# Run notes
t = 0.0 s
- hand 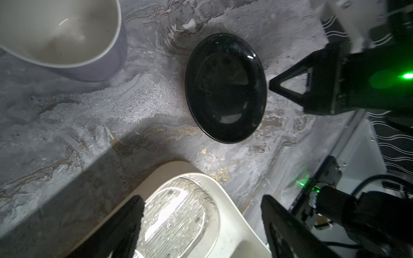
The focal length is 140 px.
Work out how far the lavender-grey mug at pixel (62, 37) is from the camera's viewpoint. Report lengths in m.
0.170 m
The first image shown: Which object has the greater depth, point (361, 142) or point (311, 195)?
point (361, 142)
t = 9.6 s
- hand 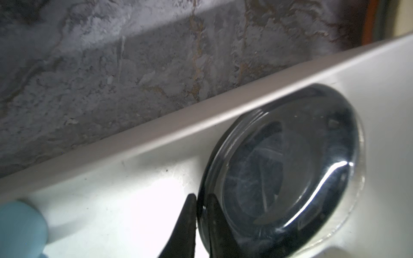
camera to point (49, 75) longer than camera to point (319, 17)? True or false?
false
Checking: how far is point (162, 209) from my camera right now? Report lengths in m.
0.129 m
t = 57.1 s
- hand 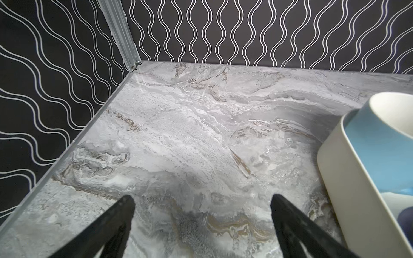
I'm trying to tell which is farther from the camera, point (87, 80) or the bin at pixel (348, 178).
point (87, 80)
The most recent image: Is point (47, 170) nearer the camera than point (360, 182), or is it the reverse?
point (360, 182)
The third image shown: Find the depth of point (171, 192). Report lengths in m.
0.206 m
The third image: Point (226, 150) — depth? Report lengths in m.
0.246 m
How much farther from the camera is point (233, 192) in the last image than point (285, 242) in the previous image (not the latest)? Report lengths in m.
0.073 m
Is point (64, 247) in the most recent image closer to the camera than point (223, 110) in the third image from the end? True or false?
true
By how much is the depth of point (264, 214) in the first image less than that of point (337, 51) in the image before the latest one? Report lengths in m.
0.045 m
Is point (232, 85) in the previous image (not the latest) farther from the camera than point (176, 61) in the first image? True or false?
false
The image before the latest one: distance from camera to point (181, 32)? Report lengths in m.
0.109 m
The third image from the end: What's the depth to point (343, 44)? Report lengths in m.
0.136 m
